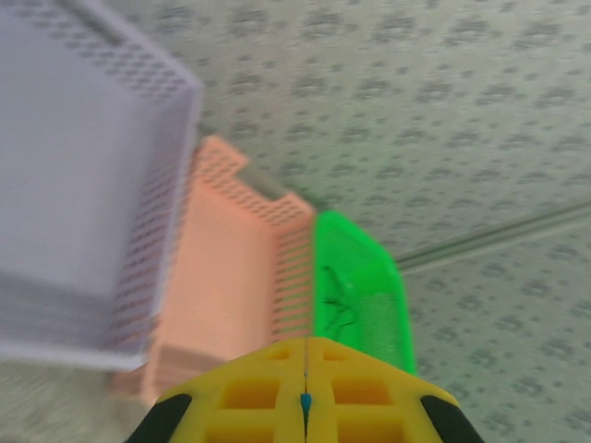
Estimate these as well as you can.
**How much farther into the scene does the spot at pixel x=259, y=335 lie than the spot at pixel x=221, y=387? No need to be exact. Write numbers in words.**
forty-two centimetres

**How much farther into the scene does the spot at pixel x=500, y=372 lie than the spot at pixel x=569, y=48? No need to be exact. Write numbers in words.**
twenty-four centimetres

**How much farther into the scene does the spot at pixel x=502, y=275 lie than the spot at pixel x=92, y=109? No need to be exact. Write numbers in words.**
thirty-six centimetres

